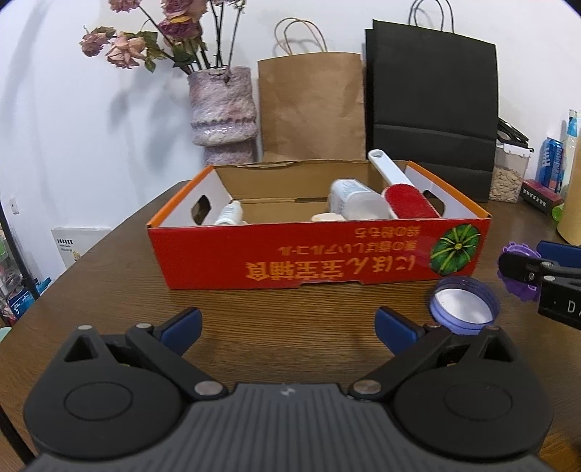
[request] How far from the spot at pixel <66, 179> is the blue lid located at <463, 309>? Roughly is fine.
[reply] Approx. 110 centimetres
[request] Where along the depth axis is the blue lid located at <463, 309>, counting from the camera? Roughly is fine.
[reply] Approx. 19 centimetres
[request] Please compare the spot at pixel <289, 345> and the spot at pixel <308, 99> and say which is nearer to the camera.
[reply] The spot at pixel <289, 345>
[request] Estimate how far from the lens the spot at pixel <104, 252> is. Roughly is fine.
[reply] Approx. 33 centimetres
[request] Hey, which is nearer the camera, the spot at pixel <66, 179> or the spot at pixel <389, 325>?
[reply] The spot at pixel <389, 325>
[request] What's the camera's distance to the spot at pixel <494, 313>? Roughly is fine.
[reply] Approx. 18 centimetres
